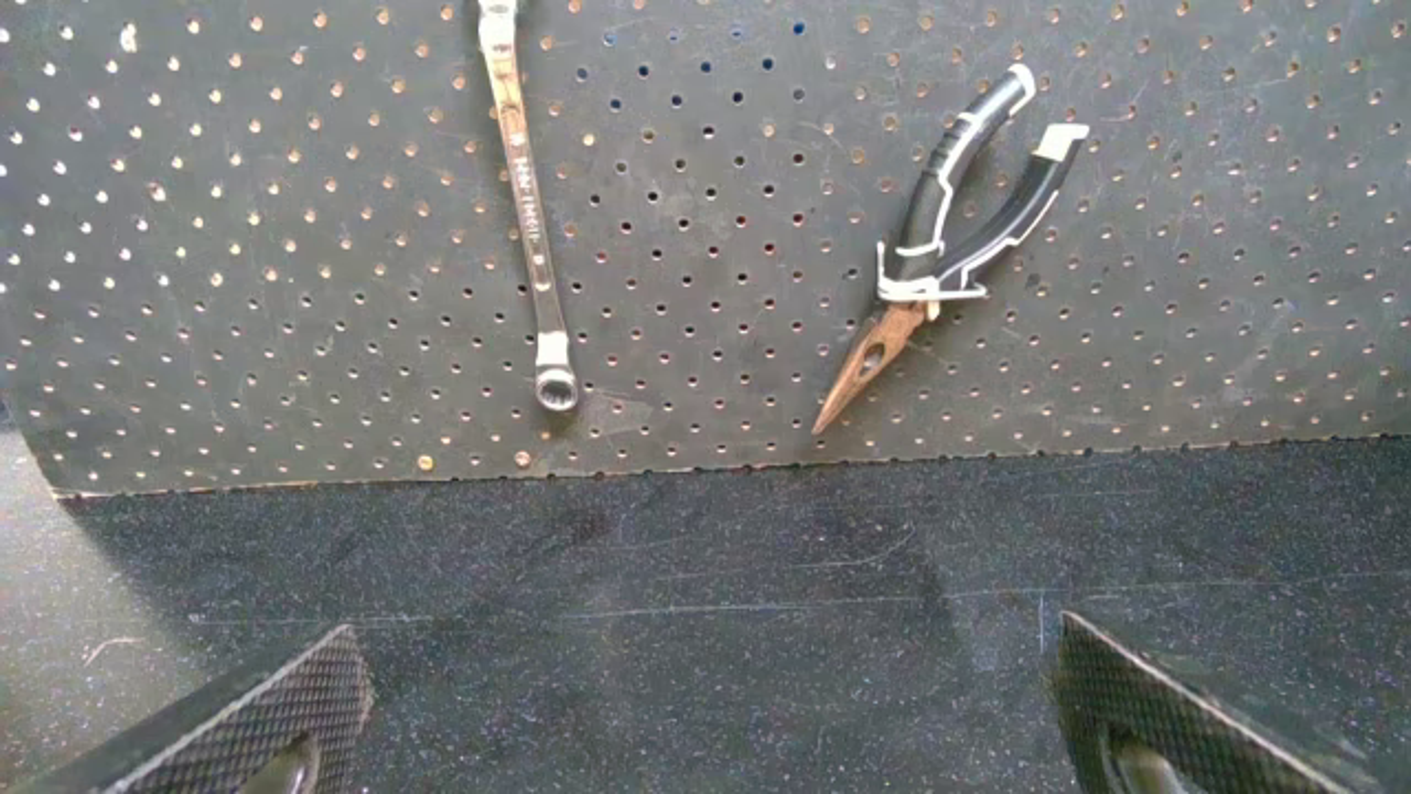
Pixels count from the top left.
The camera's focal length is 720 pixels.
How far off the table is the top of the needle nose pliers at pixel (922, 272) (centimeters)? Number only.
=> 18.2
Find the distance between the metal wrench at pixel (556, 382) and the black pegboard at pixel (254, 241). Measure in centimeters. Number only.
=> 15.3
